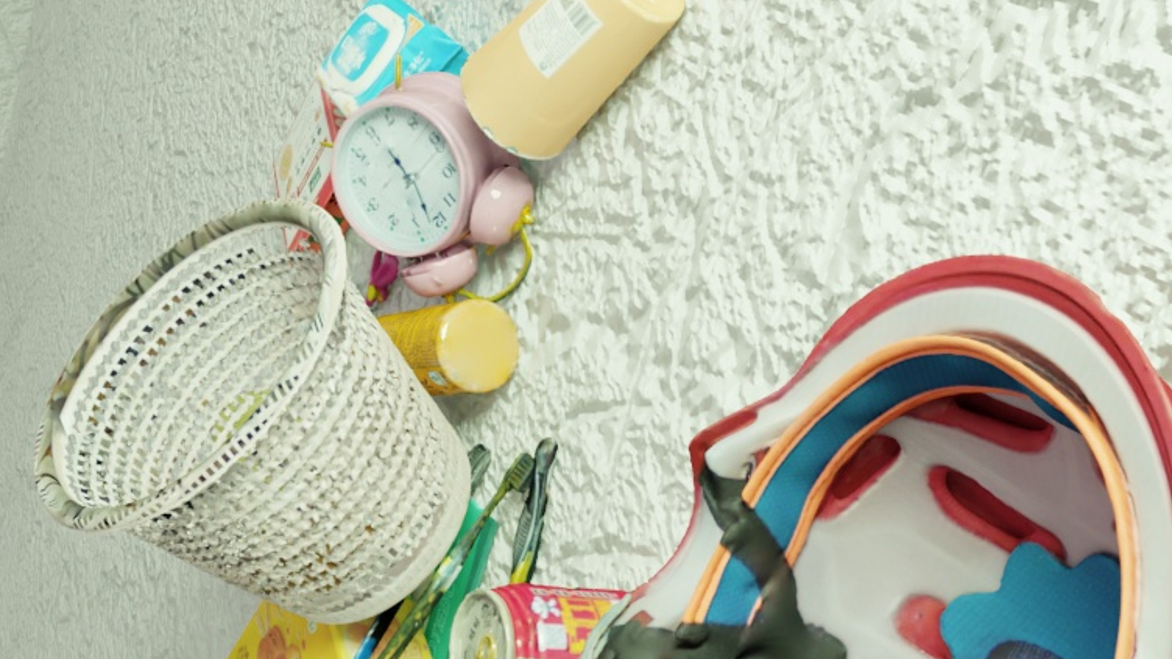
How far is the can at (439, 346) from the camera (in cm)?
93.2
